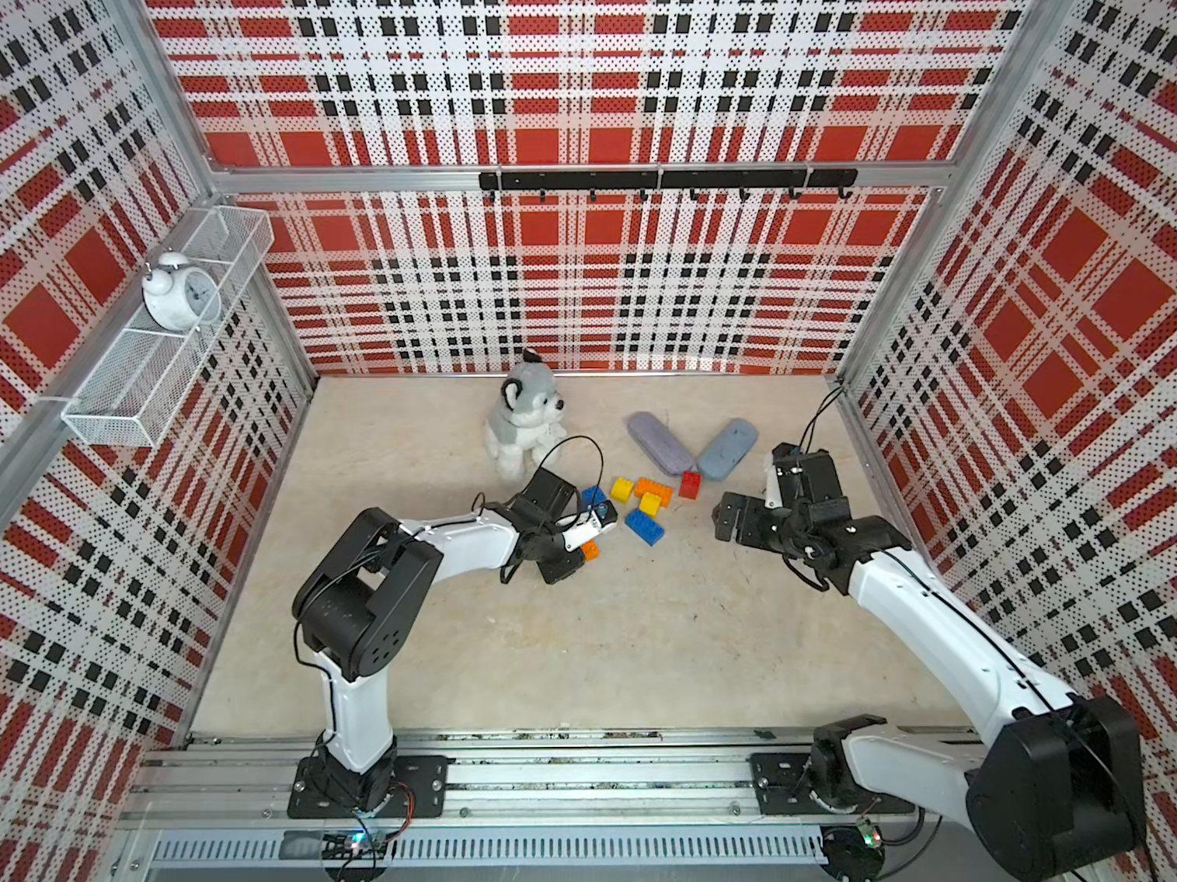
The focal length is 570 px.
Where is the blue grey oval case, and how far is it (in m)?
(736, 437), 1.090 m
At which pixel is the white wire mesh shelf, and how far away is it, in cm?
(132, 397), 69.5 cm
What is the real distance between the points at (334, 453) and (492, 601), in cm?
45.3
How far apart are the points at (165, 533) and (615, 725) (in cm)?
70.4
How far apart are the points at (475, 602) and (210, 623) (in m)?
0.44
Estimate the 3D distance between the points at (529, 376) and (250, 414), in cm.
53.9
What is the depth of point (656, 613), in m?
0.90
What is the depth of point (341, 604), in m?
0.51
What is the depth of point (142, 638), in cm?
77.2
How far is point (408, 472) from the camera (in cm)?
108.8
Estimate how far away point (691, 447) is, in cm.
110.8
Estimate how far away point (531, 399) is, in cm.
94.1
